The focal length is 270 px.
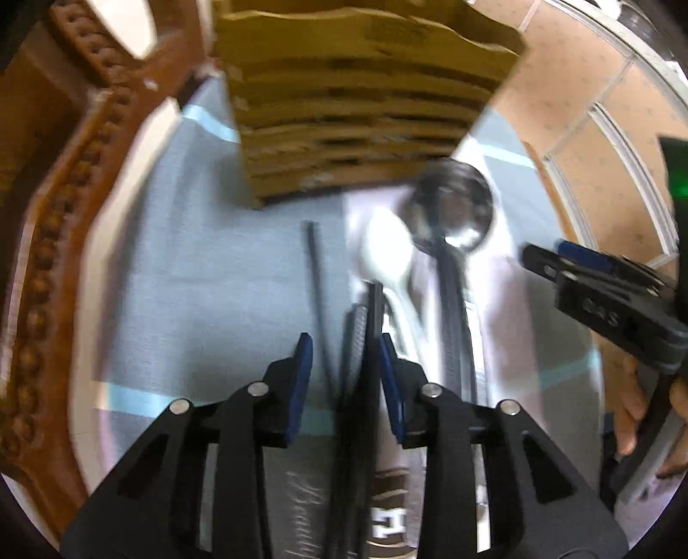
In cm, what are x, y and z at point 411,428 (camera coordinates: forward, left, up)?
(6.5, -1.9, -4.4)

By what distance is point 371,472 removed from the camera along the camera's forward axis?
4.16 inches

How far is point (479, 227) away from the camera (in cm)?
16.3

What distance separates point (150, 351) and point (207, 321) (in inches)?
1.78

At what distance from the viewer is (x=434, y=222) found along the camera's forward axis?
0.543 ft

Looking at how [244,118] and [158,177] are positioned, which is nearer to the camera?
[244,118]

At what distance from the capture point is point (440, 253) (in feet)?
0.547

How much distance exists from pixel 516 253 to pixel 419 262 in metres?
0.097

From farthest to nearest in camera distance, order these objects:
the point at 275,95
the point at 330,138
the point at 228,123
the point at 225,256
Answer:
the point at 228,123 > the point at 225,256 > the point at 330,138 > the point at 275,95

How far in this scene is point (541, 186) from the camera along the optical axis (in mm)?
221

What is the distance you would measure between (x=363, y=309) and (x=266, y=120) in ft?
0.379

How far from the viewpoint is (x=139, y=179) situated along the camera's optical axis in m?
0.156

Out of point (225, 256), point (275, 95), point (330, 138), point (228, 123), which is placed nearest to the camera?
point (275, 95)

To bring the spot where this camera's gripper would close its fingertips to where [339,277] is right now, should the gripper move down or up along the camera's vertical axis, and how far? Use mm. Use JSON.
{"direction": "up", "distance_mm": 33}

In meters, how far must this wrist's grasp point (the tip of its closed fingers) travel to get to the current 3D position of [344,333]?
0.024

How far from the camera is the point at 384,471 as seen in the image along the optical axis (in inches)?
4.42

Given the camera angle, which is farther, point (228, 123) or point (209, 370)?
point (228, 123)

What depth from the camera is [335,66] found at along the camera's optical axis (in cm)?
8.9

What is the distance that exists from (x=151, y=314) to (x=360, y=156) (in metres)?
0.166

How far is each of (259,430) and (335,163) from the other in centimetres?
14.6

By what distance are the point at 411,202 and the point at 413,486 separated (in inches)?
7.27

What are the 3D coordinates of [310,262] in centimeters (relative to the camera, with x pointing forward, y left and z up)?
(16.5, 2.1, 0.8)

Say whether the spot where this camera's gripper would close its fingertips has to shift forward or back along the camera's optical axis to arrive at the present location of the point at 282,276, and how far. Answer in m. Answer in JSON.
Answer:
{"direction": "forward", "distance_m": 0.028}

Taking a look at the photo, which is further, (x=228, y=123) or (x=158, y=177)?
(x=228, y=123)

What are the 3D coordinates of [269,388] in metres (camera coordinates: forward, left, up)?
(0.076, 0.024, -0.036)

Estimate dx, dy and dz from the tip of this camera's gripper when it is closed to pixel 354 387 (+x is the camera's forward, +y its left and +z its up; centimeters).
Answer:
(-0.1, -0.5, -2.4)

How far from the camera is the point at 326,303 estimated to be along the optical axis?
158 mm
